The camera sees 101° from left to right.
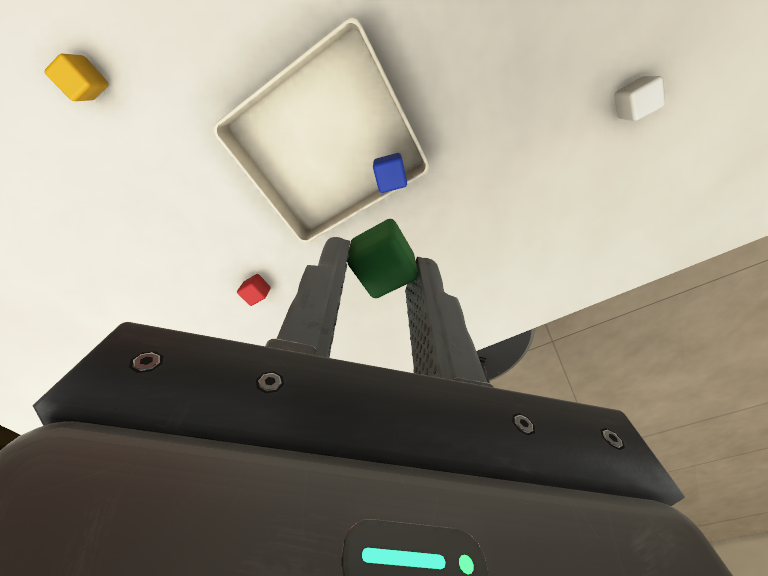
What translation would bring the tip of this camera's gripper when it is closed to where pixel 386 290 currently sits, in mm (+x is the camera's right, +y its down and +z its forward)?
(3, 12, -13)

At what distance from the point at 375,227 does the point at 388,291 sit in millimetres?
30

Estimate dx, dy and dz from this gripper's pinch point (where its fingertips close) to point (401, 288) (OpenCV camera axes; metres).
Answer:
(0.023, 0.011, 0.222)

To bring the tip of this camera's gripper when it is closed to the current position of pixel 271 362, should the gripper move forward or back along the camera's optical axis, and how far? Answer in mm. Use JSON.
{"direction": "back", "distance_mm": 91}

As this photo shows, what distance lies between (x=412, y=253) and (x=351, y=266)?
3.1 cm

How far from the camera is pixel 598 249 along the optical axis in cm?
34.7

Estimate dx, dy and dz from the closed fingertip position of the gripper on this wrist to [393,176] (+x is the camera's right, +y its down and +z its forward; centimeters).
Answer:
(1.0, -7.8, 10.0)

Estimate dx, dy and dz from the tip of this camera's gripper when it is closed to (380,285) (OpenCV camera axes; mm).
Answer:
(1, 9, -14)

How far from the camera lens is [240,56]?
9.98 inches

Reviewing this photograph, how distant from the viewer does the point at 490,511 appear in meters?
0.048

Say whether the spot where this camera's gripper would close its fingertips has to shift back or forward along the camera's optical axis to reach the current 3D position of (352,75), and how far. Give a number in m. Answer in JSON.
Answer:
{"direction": "forward", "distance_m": 0.106}

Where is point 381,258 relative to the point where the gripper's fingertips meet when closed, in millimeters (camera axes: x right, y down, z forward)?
(1, -2, -21)

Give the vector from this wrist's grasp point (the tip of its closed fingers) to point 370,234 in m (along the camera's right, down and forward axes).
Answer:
(-0.004, -0.013, -0.012)

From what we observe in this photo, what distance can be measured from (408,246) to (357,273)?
2.8 cm

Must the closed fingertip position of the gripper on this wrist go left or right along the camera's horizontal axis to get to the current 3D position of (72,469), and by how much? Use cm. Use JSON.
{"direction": "left", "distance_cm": 3.6}

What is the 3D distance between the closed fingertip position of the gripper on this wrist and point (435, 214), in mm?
192

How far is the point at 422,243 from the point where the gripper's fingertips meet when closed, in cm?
19.9

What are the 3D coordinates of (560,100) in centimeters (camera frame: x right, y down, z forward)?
(15.0, -15.9, 27.1)

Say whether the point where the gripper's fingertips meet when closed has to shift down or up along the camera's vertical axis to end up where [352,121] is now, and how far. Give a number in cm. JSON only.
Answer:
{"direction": "up", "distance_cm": 13.4}

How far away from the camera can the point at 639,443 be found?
6.8 centimetres
